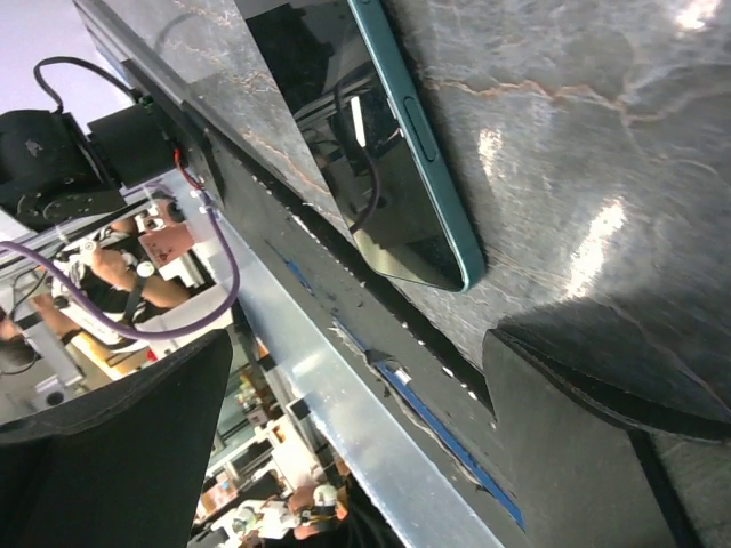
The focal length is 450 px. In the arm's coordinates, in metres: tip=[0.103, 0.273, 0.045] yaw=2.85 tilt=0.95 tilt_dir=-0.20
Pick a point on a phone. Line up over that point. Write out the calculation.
Phone: pixel (331, 54)
Going straight down, the gripper lands at: (441, 282)
Error right in the picture ≈ -0.047 m
Error up in the picture ≈ 0.067 m
Picture right, in the arm's axes = (cos(yaw), sin(yaw)) = (cos(2.85), sin(2.85)) = (-0.958, 0.287)
Picture up, in the arm's axes = (-sin(yaw), cos(yaw)) = (-0.287, -0.958)
Move = error right · picture right + error up · picture up = -0.047 · (-0.958, 0.287) + 0.067 · (-0.287, -0.958) = (0.026, -0.078) m
Target = tip + move = (0.103, 0.273) + (0.026, -0.078) = (0.129, 0.195) m
Length of the move = √(0.026² + (-0.078)²) = 0.082 m
Already lined up (within 0.02 m)? 0.082 ≥ 0.02, so no
